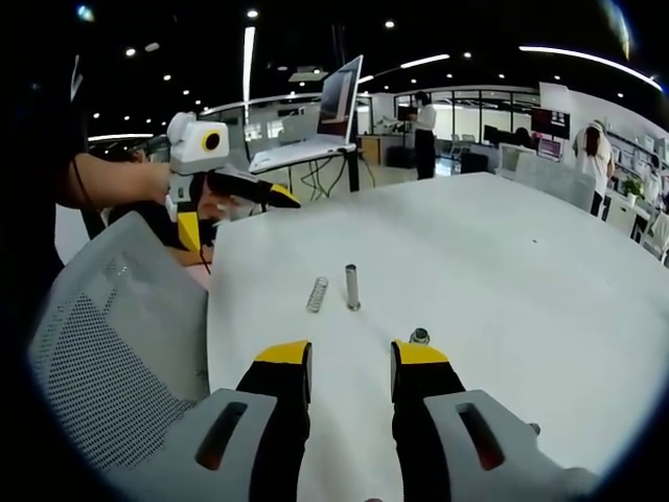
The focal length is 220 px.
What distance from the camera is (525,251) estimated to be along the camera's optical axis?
1.045ft

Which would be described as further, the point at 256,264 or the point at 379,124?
the point at 379,124

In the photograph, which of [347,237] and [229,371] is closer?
[229,371]

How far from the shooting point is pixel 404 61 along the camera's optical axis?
3343 millimetres

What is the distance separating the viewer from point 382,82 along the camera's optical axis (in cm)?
455.1

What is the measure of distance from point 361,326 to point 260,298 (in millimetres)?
142

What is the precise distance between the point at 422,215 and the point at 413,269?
0.212 metres

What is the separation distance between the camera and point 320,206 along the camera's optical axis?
0.583m

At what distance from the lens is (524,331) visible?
182 millimetres

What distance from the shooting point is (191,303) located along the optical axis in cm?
24.9

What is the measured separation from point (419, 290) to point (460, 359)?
0.369ft

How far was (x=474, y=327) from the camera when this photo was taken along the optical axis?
207mm

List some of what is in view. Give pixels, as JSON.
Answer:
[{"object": "chair", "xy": [114, 356]}]

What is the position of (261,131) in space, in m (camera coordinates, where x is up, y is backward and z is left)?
(2.738, -4.515, 1.942)

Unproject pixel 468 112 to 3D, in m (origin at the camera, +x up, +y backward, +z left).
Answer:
(3.375, -4.176, -3.156)

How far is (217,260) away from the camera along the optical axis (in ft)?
1.238

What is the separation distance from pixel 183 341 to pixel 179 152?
8.46 inches

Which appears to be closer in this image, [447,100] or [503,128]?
[503,128]
